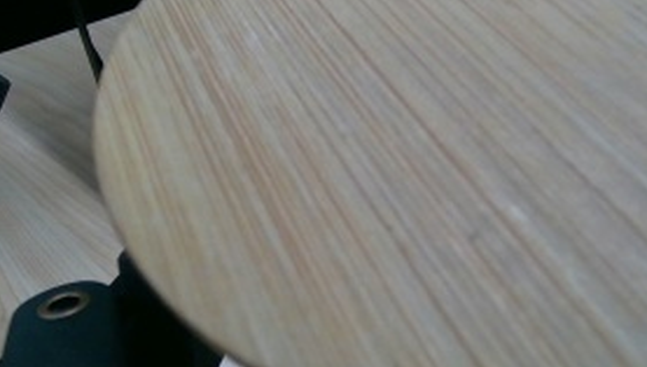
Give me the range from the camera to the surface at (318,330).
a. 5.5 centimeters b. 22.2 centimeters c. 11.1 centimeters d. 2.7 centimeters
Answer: a. 5.5 centimeters
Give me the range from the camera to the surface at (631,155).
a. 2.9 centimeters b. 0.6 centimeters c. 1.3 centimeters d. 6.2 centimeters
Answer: d. 6.2 centimeters
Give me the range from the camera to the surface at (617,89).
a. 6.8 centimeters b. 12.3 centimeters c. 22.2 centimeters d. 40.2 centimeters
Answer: a. 6.8 centimeters
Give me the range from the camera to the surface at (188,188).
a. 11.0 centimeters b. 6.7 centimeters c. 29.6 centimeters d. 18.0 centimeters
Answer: b. 6.7 centimeters
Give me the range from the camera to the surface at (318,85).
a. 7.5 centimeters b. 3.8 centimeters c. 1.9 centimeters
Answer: a. 7.5 centimeters
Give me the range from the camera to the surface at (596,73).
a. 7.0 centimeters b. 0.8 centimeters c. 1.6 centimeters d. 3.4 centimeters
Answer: a. 7.0 centimeters
